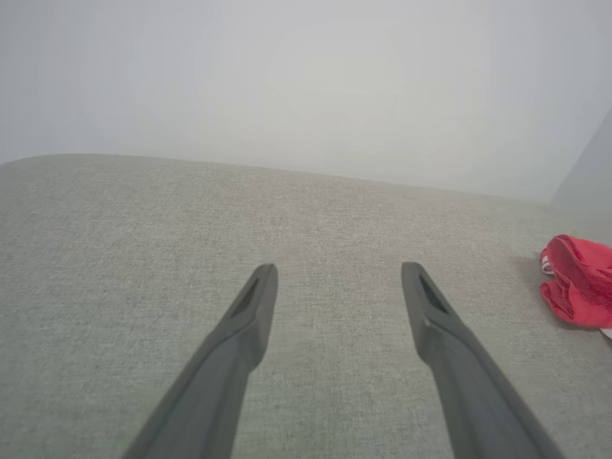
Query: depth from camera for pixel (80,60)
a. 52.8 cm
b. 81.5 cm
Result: a
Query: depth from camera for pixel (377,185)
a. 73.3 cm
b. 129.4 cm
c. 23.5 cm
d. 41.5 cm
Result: d
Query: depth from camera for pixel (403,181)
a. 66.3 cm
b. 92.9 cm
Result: a
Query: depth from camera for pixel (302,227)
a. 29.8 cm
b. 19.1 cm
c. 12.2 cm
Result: a
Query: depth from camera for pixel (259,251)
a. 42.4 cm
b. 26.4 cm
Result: b
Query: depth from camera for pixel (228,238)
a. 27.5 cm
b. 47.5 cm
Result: a
